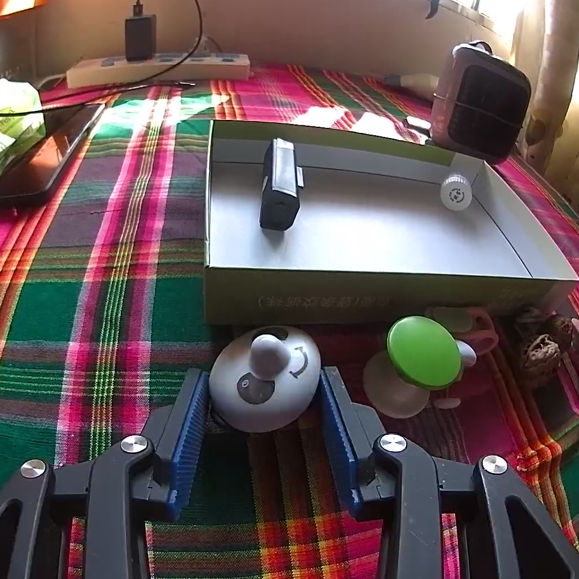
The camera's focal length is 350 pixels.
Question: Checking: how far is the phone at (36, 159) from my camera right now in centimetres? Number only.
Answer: 22.7

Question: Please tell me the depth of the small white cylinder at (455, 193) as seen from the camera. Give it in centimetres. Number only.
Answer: 23.3

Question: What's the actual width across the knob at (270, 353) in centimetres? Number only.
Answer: 1.3

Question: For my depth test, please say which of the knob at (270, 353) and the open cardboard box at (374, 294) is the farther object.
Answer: open cardboard box

